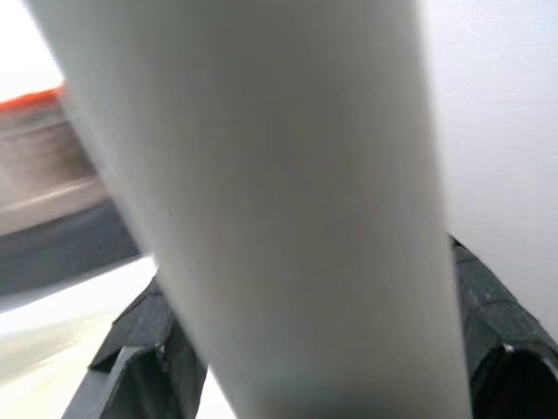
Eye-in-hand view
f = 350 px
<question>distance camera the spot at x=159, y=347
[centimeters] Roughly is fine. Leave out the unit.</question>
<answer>6</answer>
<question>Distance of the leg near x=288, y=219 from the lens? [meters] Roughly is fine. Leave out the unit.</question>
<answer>0.05</answer>
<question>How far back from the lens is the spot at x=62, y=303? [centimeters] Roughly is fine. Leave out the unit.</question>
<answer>29</answer>
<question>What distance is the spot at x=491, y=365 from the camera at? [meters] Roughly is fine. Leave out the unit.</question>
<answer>0.06</answer>
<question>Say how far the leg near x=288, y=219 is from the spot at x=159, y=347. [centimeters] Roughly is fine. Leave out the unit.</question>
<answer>3</answer>
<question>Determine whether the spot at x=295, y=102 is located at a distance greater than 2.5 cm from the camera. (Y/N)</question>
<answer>Y.</answer>
